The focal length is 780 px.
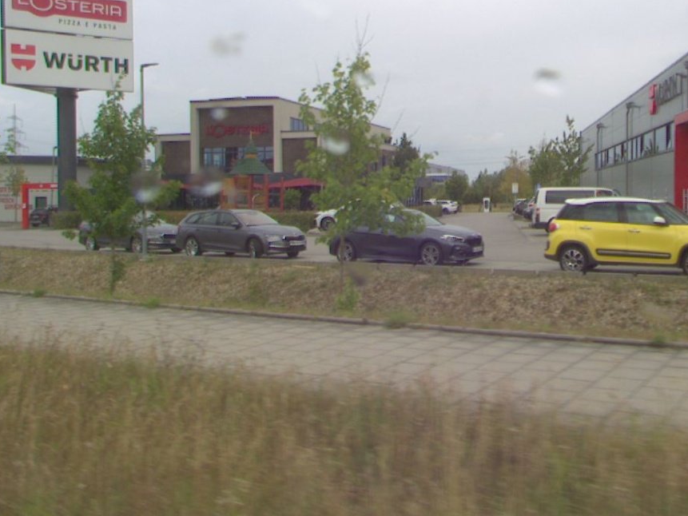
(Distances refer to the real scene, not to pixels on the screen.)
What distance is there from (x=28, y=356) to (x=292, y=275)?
1299 cm

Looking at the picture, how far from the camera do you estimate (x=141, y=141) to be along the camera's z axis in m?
19.3

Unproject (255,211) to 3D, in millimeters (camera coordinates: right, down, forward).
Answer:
(-5543, -2904, 50496)

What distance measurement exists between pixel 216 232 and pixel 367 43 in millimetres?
10987

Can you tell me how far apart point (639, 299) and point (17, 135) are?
18.9 m

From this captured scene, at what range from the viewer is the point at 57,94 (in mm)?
55051

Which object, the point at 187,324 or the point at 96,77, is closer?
the point at 187,324

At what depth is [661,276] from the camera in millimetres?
15696

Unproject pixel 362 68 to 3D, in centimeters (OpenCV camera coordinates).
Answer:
(36, -352, 1498)

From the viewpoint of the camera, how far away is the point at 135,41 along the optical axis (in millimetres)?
56056

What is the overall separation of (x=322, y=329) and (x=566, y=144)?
111 feet

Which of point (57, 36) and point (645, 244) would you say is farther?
point (57, 36)

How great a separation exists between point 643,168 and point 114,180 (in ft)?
88.8

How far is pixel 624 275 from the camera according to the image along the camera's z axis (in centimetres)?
1608

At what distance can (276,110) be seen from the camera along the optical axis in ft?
204

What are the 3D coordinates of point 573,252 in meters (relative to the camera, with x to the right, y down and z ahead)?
(5.07, -0.11, 16.94)

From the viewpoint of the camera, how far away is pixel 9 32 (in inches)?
2040

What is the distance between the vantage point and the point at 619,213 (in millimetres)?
16430

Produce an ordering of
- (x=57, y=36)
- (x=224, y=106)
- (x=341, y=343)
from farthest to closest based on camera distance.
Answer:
1. (x=224, y=106)
2. (x=57, y=36)
3. (x=341, y=343)

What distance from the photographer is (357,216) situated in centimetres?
1442

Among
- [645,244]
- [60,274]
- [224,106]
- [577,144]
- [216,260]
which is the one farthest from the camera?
[224,106]

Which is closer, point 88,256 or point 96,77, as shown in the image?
point 88,256

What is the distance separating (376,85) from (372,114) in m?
0.75
